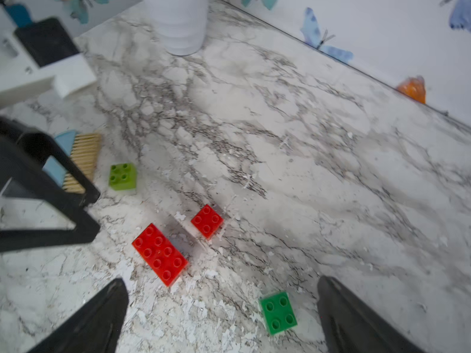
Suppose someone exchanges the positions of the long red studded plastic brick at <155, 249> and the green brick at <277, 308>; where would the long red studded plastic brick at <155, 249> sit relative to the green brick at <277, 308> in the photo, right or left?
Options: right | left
right
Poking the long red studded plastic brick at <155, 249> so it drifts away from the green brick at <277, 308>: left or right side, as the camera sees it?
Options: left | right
right
